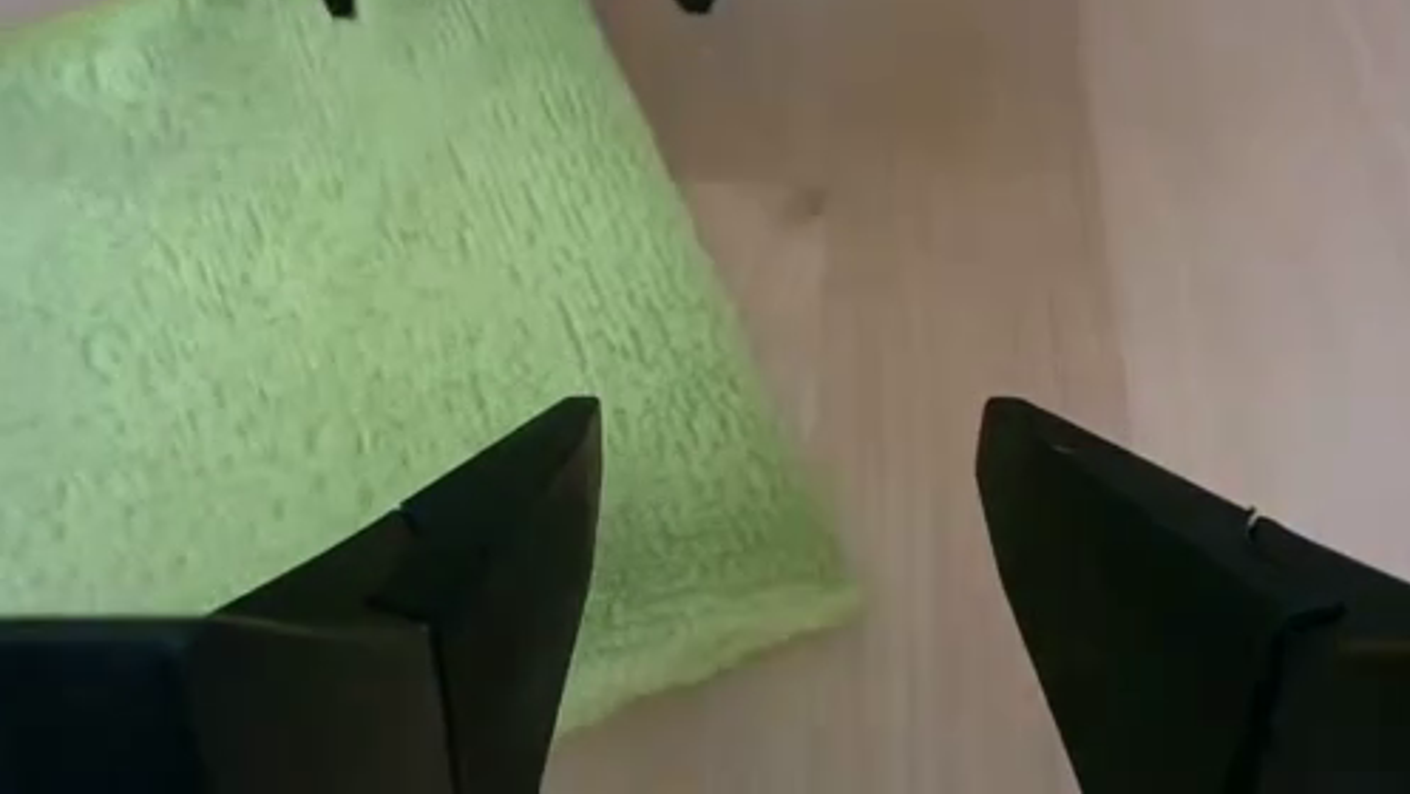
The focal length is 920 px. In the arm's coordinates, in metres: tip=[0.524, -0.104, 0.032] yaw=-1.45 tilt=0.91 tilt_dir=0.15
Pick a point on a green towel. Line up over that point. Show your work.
Green towel: pixel (228, 242)
Spot straight below the gripper: (783, 526)
Error right in the image ≈ -0.094 m
Error up in the image ≈ 0.050 m
Image right, in the arm's axes = (cos(yaw), sin(yaw)) = (cos(-1.45), sin(-1.45)) = (0.121, -0.993)
Image up, in the arm's axes = (-sin(yaw), cos(yaw)) = (0.993, 0.121)
Move = error right × image right + error up × image up = -0.094 × (0.121, -0.993) + 0.050 × (0.993, 0.121) = (0.038, 0.099) m
Goal = tip + move = (0.524, -0.104) + (0.038, 0.099) = (0.562, -0.005) m
Length of the move = √(0.038² + 0.099²) = 0.106 m
Lined up before the move (within 0.02 m)? 0.106 ≥ 0.02, so no
